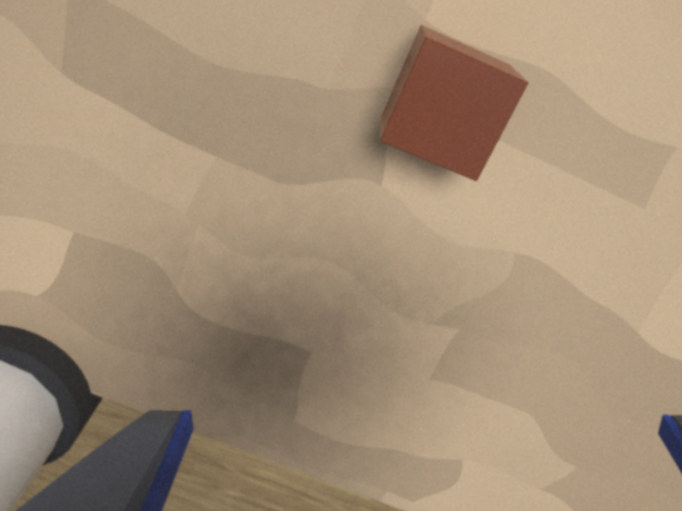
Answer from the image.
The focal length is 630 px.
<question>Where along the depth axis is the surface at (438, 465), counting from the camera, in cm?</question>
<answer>37.8</answer>
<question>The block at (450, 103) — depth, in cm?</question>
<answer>24.0</answer>
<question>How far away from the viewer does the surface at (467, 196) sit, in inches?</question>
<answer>11.9</answer>
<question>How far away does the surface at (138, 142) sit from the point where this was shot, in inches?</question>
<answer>11.9</answer>
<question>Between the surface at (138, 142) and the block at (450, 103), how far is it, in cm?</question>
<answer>15.2</answer>
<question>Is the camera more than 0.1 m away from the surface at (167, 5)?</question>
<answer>yes</answer>
